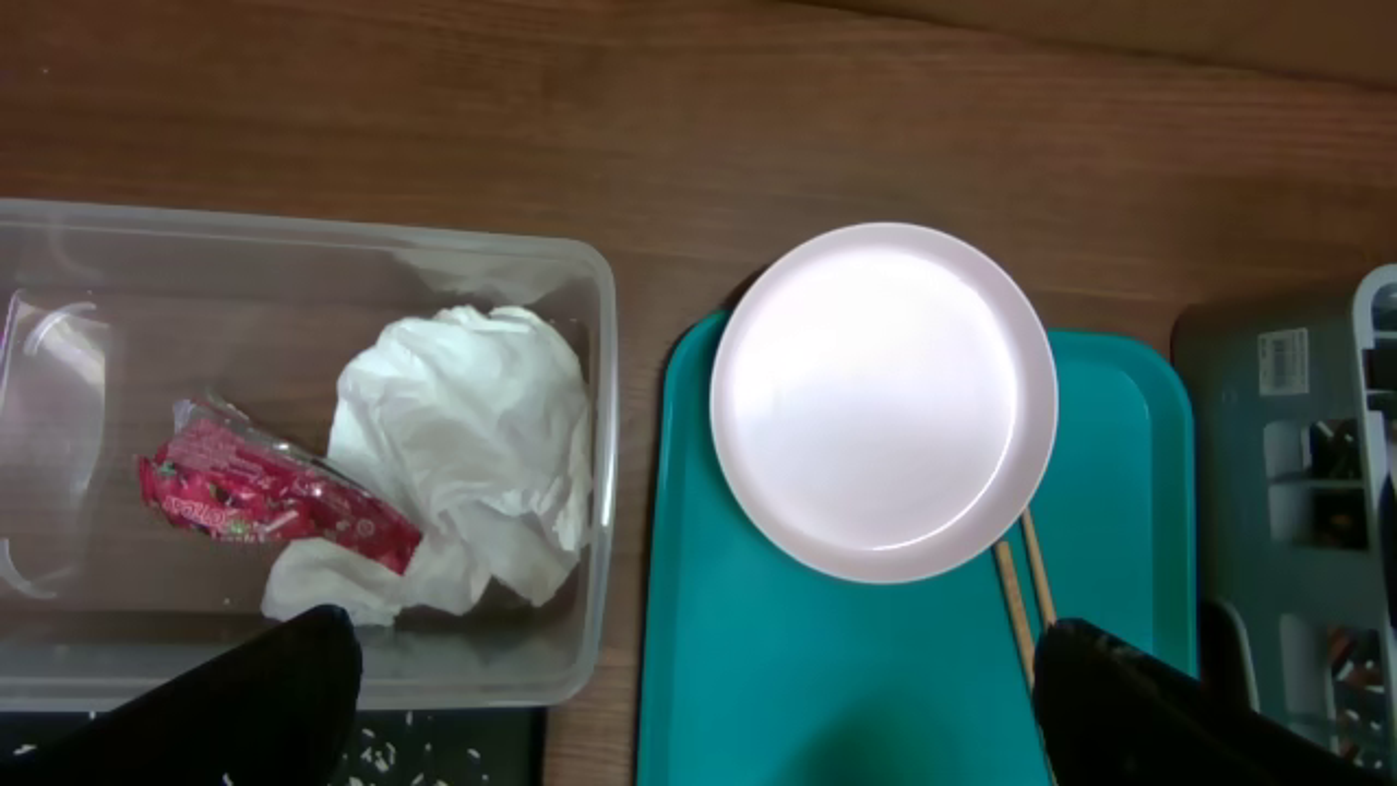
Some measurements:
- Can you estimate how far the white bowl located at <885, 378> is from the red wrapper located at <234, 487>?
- Approx. 32.8 cm
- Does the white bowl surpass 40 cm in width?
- No
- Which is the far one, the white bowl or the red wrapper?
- The white bowl
